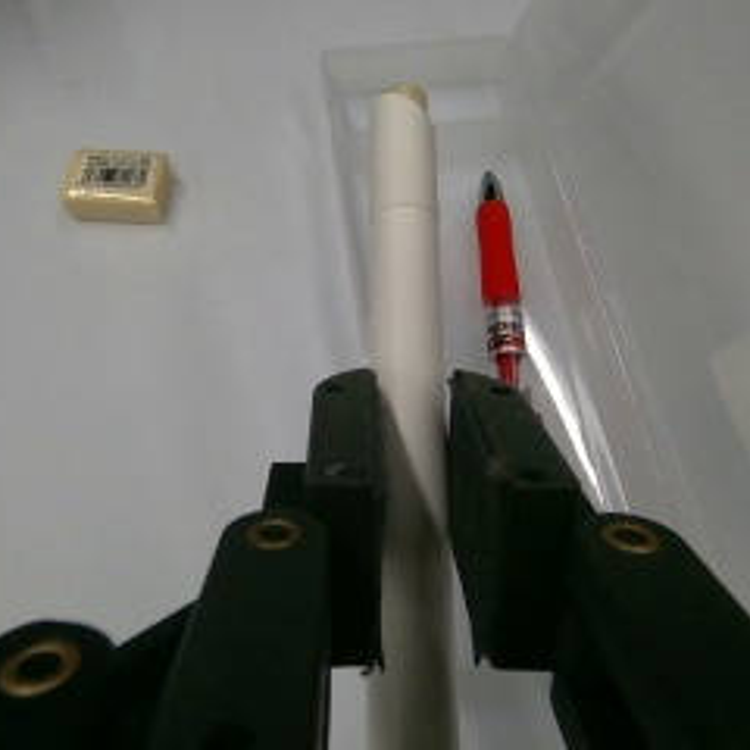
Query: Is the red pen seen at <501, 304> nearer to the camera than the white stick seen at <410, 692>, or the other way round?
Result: Going with the white stick.
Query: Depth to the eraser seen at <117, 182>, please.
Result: Around 22.6 cm.
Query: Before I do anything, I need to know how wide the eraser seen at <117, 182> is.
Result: The eraser seen at <117, 182>: about 2.4 cm.
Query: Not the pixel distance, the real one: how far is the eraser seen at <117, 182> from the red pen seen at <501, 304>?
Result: About 13.2 cm apart.
